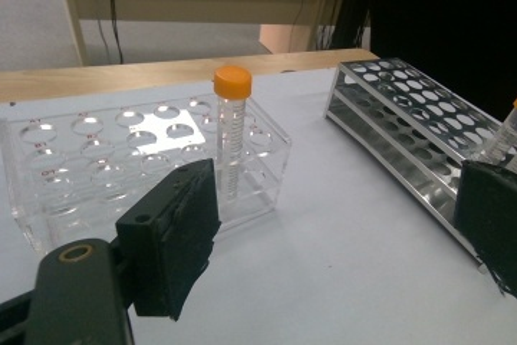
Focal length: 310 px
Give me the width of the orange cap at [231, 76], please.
0.019 m
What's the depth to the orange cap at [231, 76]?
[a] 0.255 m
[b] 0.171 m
[b]
